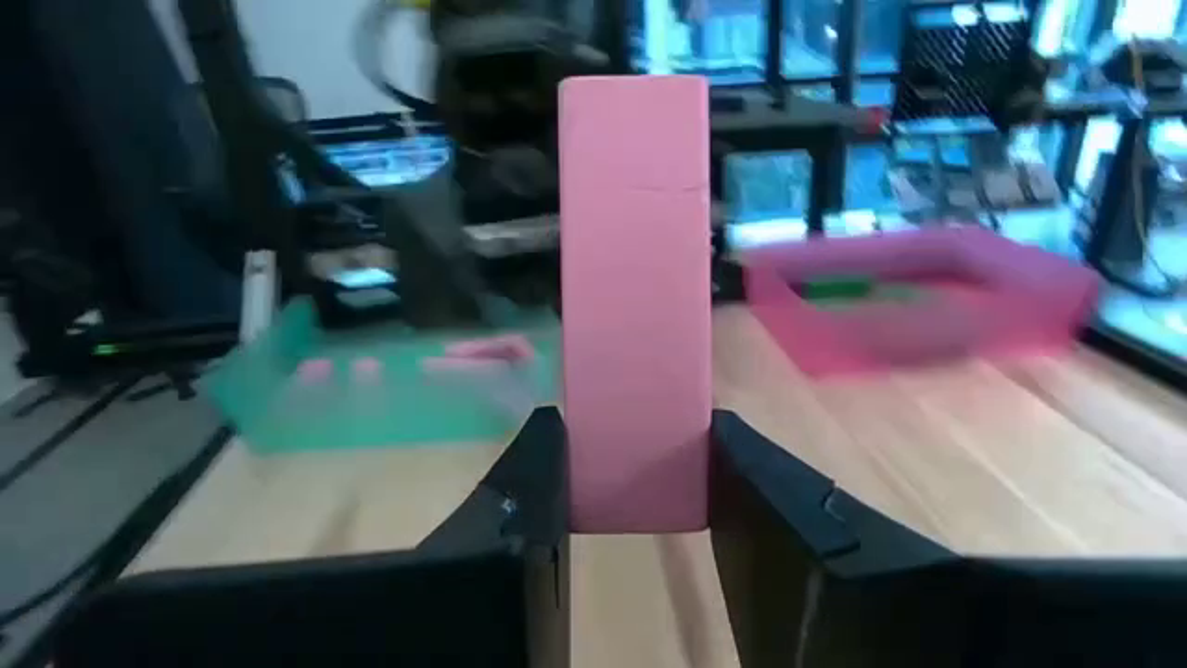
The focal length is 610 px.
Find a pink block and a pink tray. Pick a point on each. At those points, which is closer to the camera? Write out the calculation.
Pink block: at (633, 117), depth ≈ 10.1 cm
Pink tray: at (1008, 303), depth ≈ 48.8 cm
Compare the depths: 10.1 < 48.8
Closer: pink block
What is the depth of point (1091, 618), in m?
0.04
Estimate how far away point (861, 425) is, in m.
0.44
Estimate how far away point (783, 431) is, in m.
0.44
